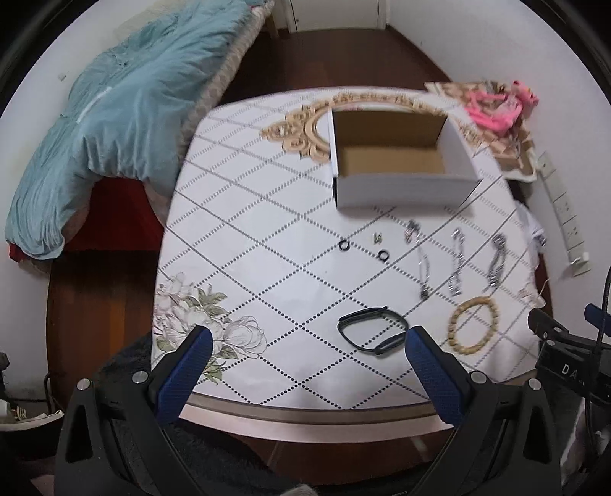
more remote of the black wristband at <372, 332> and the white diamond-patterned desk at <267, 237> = white diamond-patterned desk
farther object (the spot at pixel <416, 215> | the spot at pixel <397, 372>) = spot at pixel <416, 215>
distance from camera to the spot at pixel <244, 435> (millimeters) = 219
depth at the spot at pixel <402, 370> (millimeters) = 229
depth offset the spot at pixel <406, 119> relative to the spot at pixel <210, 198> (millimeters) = -63
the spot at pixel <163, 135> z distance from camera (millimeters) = 315
